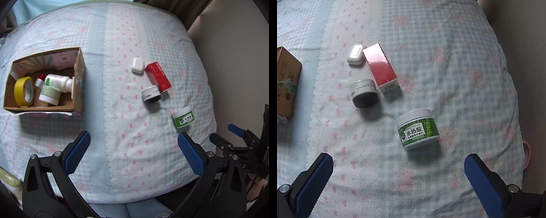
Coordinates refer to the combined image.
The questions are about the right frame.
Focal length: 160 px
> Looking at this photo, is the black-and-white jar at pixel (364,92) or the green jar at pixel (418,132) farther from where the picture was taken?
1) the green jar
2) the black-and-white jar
2) the black-and-white jar
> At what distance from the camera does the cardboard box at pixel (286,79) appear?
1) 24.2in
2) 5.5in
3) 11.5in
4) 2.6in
3) 11.5in
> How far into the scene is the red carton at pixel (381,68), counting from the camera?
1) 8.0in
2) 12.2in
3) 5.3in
2) 12.2in
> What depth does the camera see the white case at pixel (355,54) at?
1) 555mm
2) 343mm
2) 343mm
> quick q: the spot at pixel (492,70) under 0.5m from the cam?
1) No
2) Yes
2) Yes
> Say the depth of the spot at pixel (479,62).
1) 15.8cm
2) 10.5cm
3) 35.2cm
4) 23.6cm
3) 35.2cm
